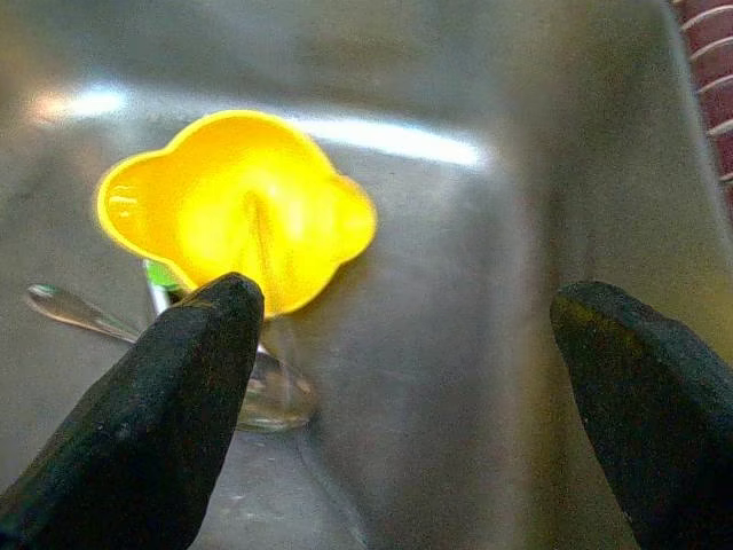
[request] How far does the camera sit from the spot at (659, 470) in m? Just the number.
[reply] 0.067
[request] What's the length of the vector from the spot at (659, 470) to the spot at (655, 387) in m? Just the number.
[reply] 0.012
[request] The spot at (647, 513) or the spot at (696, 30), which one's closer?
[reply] spot at (647, 513)
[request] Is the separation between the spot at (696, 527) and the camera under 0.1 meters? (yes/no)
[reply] Yes
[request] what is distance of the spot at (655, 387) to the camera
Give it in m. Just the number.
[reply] 0.068
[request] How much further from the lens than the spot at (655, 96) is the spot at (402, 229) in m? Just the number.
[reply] 0.081
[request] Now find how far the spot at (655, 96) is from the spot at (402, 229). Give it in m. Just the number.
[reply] 0.122
